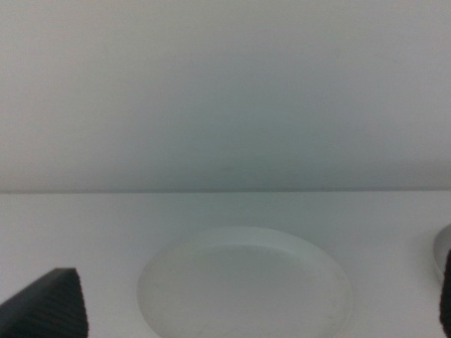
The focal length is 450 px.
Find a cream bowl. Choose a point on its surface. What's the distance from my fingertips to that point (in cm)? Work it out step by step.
Where the fingertips would meet: pixel (262, 292), depth ~ 11.9 cm
Cream bowl: pixel (244, 293), depth ~ 40.8 cm
Ahead = object depth - fingertip depth = 40.8 - 11.9 = 28.9 cm
Right of the fingertips ~ -0.8 cm
Down from the fingertips ~ 7.0 cm
Distance = sqrt(ahead**2 + right**2 + down**2) = sqrt(28.9**2 + (-0.8)**2 + 7.0**2) = 29.7 cm
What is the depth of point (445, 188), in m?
0.692
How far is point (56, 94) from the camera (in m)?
0.577
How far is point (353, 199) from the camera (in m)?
0.587
